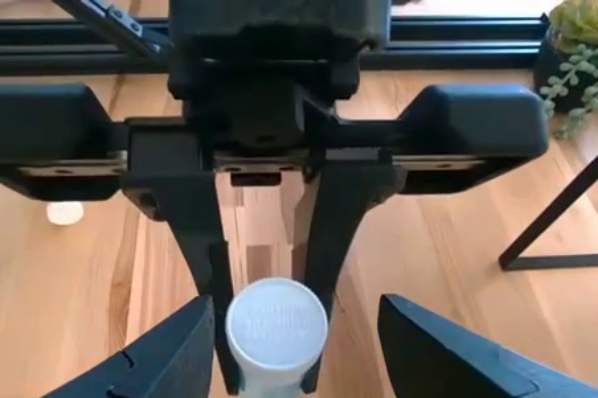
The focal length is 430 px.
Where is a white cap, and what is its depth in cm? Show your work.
Pixel: (275, 325)
Endpoints: (276, 278), (276, 384)
Apparent size = 384 - 278 = 106 px
True size ≈ 2.7 cm
Distance from the camera = focal length × true size / apparent size = 430 × 2.7 / 106 = 11.0 cm
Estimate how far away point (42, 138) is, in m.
0.118
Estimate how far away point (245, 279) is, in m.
0.332
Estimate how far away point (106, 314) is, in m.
0.312
